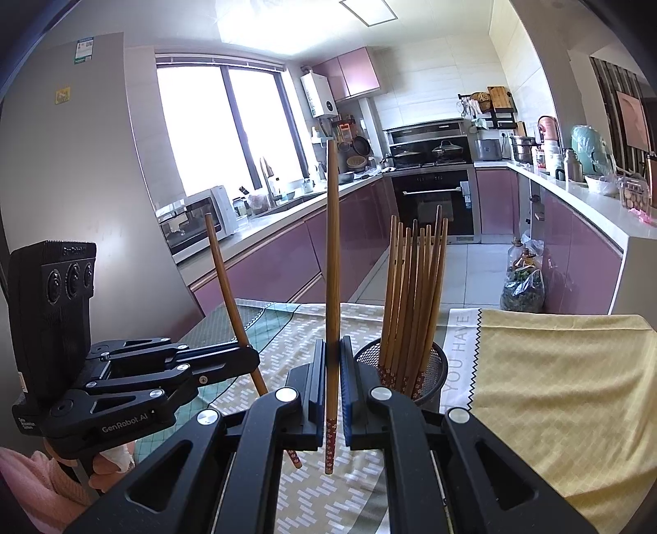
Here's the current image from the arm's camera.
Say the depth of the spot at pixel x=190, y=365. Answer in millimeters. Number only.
124
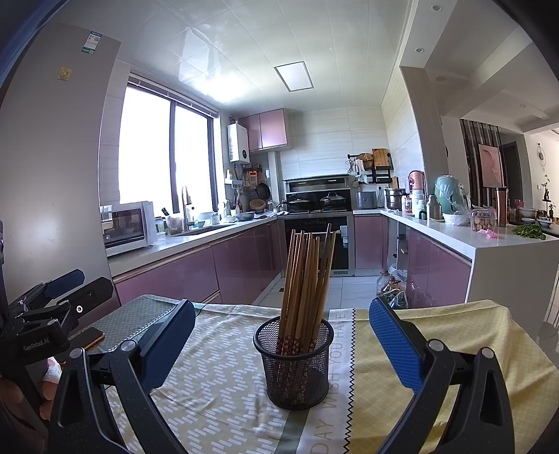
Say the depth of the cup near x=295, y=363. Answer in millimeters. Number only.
184
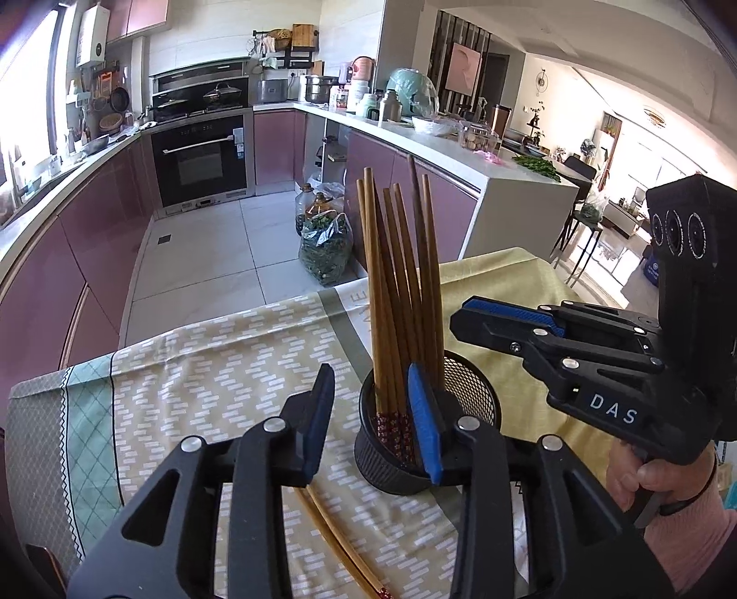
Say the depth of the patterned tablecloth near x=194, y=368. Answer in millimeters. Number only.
240
